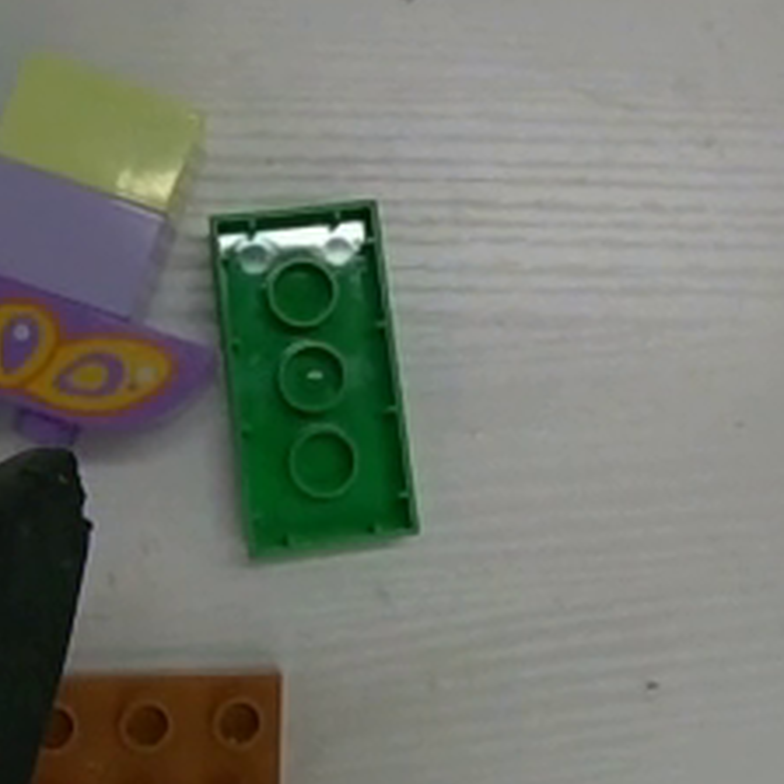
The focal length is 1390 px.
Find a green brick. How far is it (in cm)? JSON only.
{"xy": [306, 334], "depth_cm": 26.5}
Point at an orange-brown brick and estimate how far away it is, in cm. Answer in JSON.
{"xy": [159, 764], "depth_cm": 24.5}
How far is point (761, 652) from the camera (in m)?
0.283
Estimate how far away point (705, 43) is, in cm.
29.7
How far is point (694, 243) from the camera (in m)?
0.291
